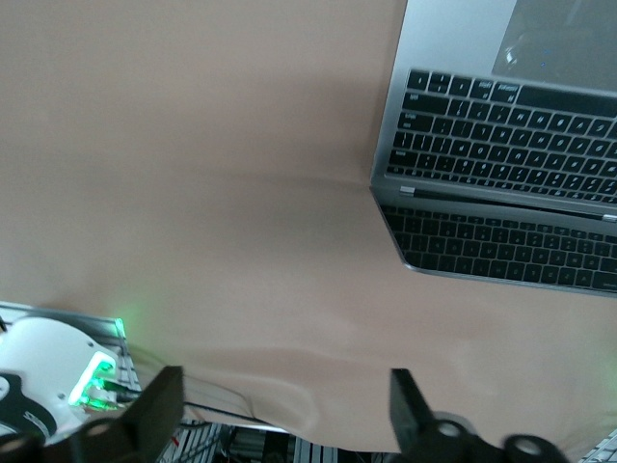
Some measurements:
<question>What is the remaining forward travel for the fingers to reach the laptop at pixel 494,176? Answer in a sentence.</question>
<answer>For the fingertips to be even with the laptop at pixel 494,176, the arm must advance 225 millimeters.</answer>
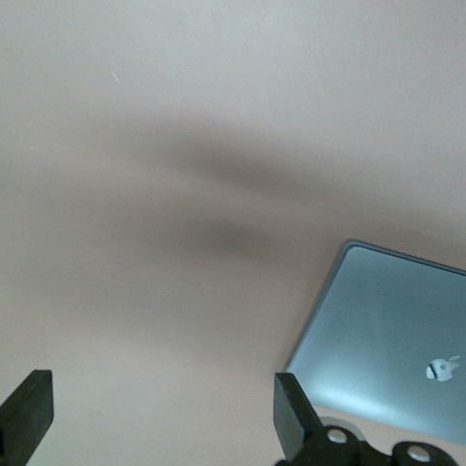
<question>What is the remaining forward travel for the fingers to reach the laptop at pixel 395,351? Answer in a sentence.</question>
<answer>For the fingertips to be even with the laptop at pixel 395,351, the arm must advance 242 millimeters.</answer>
